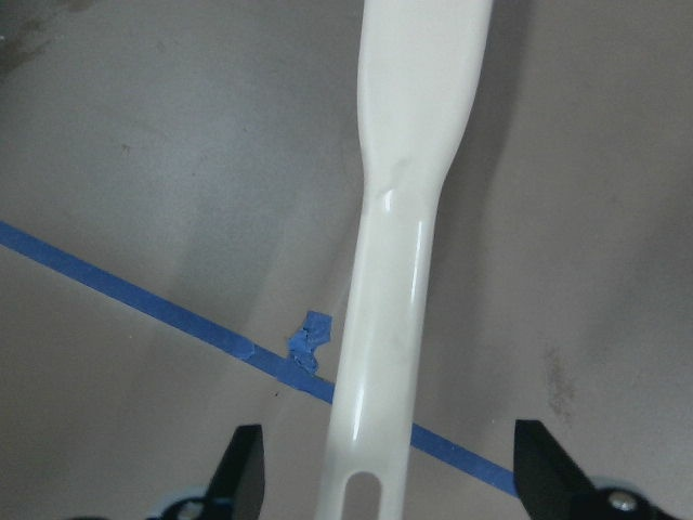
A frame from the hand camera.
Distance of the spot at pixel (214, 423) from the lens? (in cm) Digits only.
23
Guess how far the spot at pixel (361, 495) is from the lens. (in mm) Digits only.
229
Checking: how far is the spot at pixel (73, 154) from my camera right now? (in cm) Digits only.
21
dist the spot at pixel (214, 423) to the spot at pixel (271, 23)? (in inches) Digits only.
7
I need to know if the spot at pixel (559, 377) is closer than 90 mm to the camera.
no
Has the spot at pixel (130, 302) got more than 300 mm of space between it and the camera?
no
